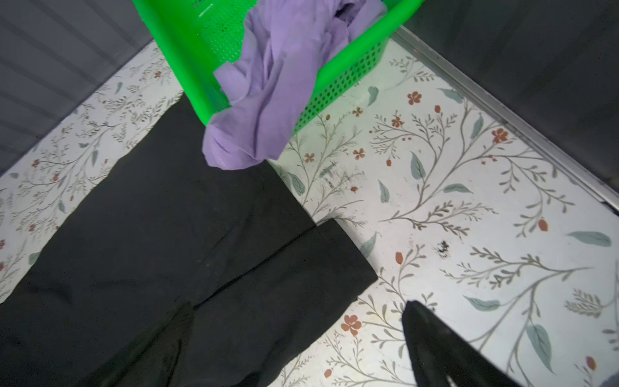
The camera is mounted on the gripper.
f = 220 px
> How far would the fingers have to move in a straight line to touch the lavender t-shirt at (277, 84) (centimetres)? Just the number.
17.2
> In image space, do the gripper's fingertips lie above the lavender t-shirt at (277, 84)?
no
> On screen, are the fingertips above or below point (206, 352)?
above
